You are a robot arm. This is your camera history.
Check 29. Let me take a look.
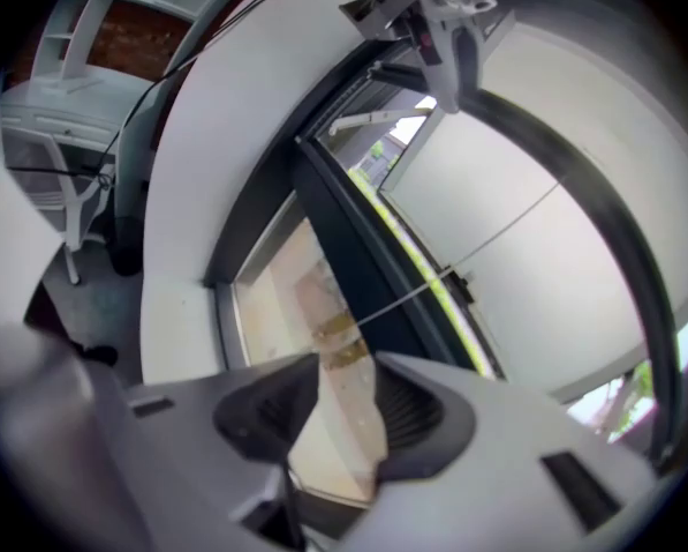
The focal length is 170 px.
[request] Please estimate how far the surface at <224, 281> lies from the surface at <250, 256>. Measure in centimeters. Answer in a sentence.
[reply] The distance of the surface at <224, 281> from the surface at <250, 256> is about 20.5 centimeters.
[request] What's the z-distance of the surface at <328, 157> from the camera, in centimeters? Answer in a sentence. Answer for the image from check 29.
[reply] The camera sees the surface at <328, 157> at a depth of 28.9 centimeters.
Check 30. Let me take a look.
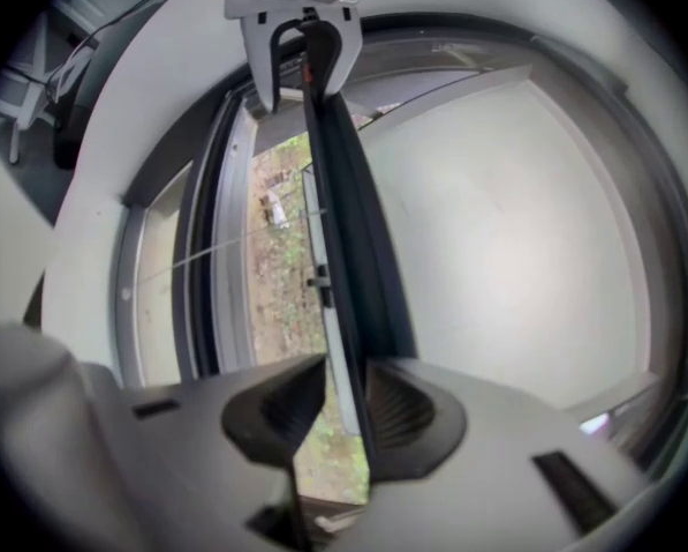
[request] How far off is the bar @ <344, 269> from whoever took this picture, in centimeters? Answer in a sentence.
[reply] The bar @ <344, 269> appears at a camera distance of 12.5 centimeters.
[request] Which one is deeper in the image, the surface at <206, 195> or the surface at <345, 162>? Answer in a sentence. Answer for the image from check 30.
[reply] Seen from the camera, of the surface at <345, 162> and the surface at <206, 195> the further one is the surface at <206, 195>.
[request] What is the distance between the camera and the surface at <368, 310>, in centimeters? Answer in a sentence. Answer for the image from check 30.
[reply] The camera is separated from the surface at <368, 310> by 11.9 centimeters.
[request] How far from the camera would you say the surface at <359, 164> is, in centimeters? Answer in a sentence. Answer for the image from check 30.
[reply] The surface at <359, 164> sits 12.7 centimeters from the camera.
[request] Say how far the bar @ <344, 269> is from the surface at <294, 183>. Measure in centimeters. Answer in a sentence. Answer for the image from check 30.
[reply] As the crow flies, the bar @ <344, 269> to the surface at <294, 183> is 205.6 centimeters.
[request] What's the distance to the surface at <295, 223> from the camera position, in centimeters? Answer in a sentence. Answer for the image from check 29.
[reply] In camera coordinates, the surface at <295, 223> has a depth of 57.7 centimeters.
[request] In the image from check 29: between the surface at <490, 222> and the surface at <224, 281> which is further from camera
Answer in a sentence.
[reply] Of the surface at <490, 222> and the surface at <224, 281>, the more distant from the viewpoint is the surface at <224, 281>.
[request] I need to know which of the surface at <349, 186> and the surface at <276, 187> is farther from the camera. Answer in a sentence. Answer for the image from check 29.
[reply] Comparing the surface at <349, 186> with the surface at <276, 187>, the object at greater depth is the surface at <276, 187>.
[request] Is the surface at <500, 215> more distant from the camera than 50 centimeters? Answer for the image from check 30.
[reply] nope
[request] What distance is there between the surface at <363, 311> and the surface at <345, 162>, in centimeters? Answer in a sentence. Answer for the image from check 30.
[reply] Measured in 3D, the distance from the surface at <363, 311> to the surface at <345, 162> is 12.1 centimeters.
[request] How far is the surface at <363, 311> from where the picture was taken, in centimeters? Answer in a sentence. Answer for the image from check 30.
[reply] The depth at the surface at <363, 311> is 11.9 centimeters.
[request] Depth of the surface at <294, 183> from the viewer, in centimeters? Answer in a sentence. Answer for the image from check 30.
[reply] From the lens, the surface at <294, 183> is about 180.0 centimeters away.
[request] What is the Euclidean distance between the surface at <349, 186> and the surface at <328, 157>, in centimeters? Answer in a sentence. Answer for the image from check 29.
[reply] The actual distance between the surface at <349, 186> and the surface at <328, 157> is close to 10.2 centimeters.
